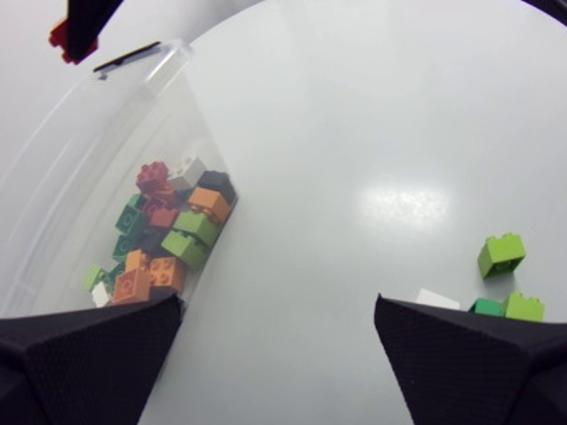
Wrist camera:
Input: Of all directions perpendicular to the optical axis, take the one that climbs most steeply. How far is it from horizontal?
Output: 38°
